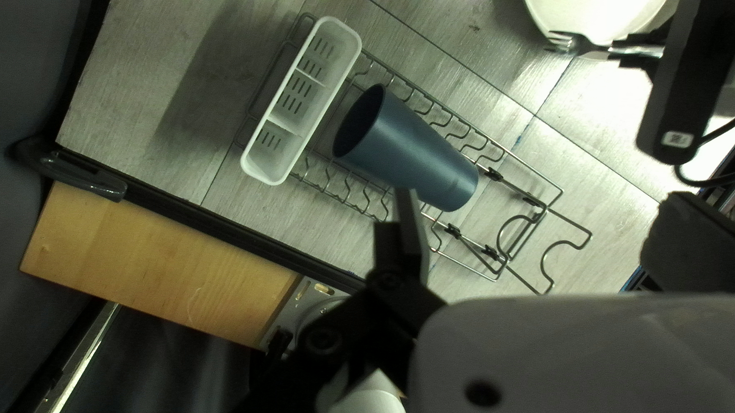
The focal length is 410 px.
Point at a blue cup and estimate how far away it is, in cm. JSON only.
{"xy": [389, 143], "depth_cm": 39.6}
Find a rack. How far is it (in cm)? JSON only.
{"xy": [363, 194], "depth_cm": 51.2}
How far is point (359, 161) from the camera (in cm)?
40.7
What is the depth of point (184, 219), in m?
0.471
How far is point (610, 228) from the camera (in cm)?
60.4
